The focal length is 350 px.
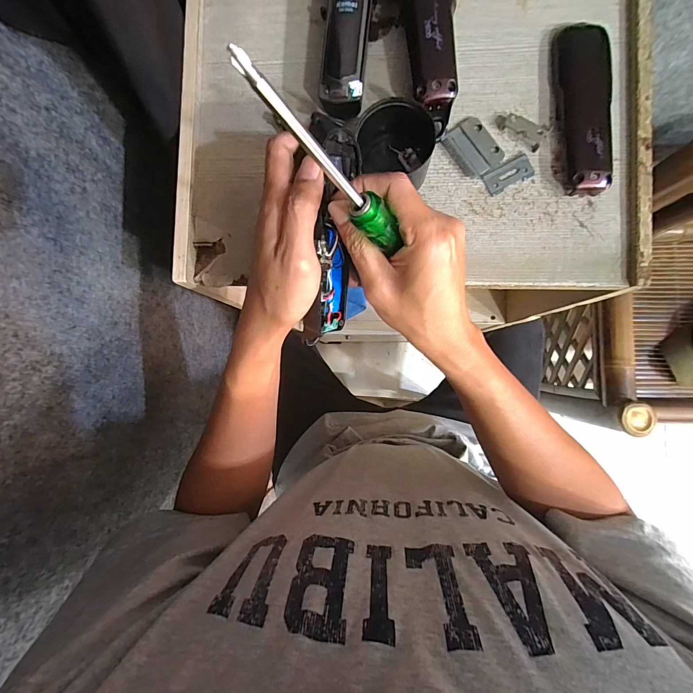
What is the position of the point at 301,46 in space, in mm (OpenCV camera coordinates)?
(-41, -274, 322)

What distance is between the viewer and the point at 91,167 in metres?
0.366

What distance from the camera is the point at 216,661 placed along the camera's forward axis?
195 millimetres

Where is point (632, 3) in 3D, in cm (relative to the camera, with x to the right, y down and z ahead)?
(23.5, -28.2, 29.1)

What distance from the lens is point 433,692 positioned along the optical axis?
166mm

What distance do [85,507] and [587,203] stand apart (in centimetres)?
54.7

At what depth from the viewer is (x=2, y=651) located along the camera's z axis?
28.0 centimetres

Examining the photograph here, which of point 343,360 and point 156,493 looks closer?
point 156,493

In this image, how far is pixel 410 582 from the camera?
235mm

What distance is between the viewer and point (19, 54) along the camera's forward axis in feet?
0.964

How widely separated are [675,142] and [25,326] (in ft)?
3.050

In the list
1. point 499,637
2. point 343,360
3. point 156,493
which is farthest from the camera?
point 343,360

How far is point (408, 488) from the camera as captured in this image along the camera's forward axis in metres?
0.352

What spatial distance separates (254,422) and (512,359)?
0.512 m

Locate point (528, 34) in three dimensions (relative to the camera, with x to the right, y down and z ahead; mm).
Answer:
(157, -268, 304)

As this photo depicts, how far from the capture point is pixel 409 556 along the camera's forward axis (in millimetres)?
258

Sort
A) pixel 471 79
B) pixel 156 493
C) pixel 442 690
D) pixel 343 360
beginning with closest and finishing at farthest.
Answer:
pixel 442 690 < pixel 471 79 < pixel 156 493 < pixel 343 360

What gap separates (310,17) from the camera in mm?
322

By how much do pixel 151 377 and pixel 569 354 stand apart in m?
0.921

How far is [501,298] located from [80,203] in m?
0.556

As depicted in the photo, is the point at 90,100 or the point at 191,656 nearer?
the point at 191,656

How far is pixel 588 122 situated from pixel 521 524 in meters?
0.330

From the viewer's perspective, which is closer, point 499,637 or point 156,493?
point 499,637
